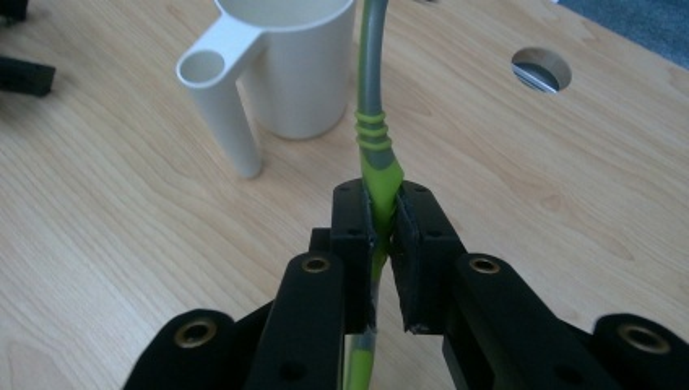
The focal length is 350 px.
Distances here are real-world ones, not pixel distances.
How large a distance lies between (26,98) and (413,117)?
29.5 centimetres

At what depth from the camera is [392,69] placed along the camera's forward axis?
28.8 centimetres

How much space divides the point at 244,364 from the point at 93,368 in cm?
18.5

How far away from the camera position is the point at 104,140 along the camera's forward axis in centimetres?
25.3

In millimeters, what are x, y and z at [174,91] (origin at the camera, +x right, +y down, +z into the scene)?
(-132, -81, 275)

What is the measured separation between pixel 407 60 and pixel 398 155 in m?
0.092

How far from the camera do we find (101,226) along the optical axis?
22.4 cm

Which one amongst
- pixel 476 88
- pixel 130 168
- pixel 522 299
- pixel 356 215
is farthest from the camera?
pixel 476 88

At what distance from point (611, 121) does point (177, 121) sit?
331 millimetres

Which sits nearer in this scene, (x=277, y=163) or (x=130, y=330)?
(x=130, y=330)

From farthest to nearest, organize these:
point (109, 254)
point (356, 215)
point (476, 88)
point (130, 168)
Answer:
point (476, 88) → point (130, 168) → point (109, 254) → point (356, 215)

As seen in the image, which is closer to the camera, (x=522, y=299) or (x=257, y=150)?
(x=522, y=299)

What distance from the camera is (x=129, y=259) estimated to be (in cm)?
21.5

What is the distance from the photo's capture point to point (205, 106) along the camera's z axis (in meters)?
0.165

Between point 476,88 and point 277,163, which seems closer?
point 277,163

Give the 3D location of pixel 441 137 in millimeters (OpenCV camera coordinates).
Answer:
(72, -42, 261)

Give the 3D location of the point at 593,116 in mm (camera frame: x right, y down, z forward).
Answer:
(194, -61, 272)

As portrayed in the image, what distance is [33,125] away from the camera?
0.256 metres

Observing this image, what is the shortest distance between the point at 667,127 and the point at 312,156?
27.2 centimetres

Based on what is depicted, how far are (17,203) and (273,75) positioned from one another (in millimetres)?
193

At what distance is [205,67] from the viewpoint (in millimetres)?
163

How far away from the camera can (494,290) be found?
0.064 m

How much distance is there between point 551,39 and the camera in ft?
1.007
